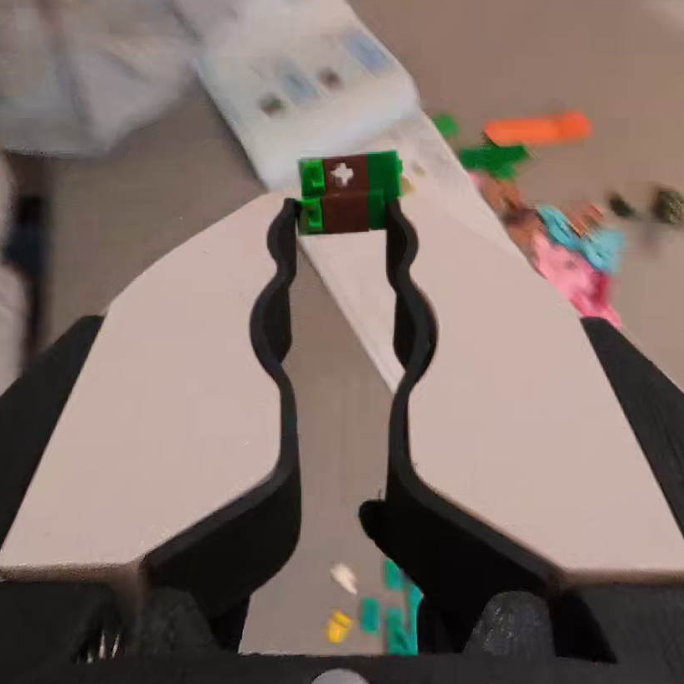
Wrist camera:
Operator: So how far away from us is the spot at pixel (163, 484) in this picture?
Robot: Roughly 7.4 centimetres
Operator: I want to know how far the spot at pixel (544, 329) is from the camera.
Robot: Roughly 9.2 centimetres
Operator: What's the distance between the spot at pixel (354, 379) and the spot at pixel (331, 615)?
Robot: Roughly 13.0 centimetres
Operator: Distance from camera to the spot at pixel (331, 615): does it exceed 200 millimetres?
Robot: Yes
